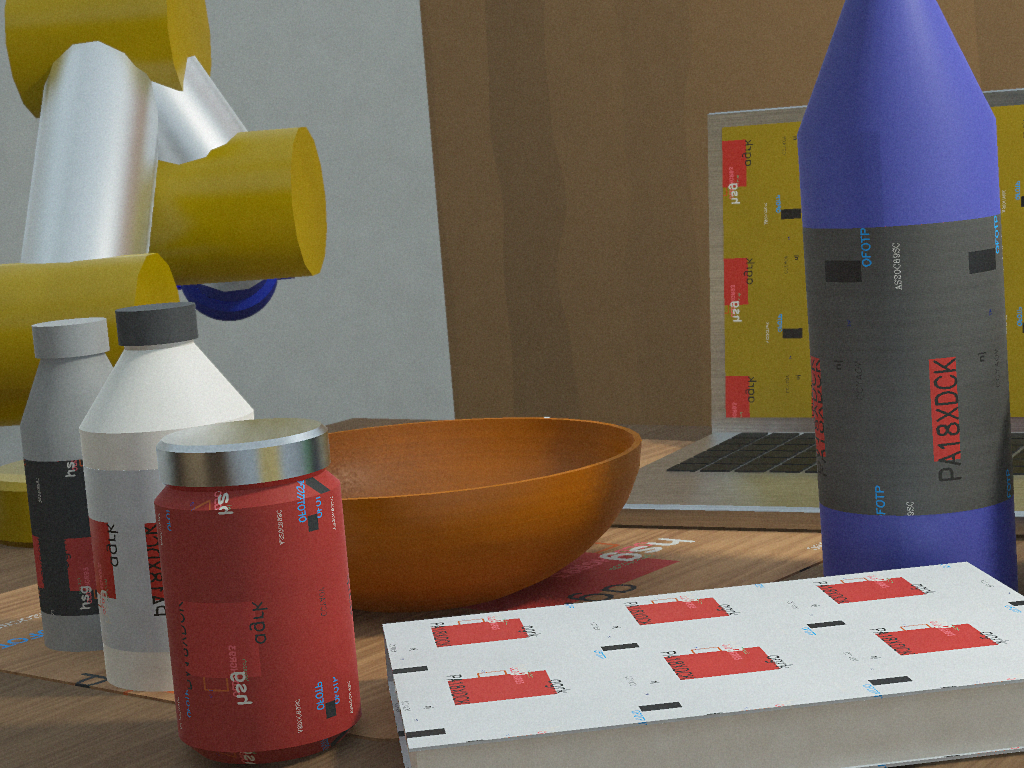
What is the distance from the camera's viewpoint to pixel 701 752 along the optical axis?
1.902 ft

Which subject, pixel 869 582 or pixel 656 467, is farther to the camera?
pixel 656 467

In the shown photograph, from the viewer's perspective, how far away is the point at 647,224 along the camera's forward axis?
141.0cm

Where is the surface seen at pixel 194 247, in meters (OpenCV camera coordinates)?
(-0.181, -0.078, 1.125)

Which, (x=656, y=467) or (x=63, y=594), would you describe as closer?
(x=63, y=594)

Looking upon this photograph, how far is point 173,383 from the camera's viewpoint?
0.73 metres

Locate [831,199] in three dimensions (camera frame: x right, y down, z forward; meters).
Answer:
(0.121, -0.070, 0.746)

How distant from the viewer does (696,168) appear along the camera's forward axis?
138.0 centimetres

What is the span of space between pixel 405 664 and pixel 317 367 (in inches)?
117.14

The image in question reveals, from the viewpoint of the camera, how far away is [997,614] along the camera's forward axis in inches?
26.01

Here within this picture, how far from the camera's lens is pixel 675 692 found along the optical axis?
602 millimetres

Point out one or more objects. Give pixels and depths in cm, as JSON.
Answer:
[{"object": "bowl", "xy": [478, 523], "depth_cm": 76.7}]

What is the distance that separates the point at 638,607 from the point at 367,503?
4.69 inches

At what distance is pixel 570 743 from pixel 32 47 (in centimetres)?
68.3

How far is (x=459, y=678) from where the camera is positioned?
636 millimetres

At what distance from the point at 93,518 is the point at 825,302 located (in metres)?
0.29

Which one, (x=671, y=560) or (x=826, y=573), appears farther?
(x=671, y=560)

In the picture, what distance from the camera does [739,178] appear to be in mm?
1133
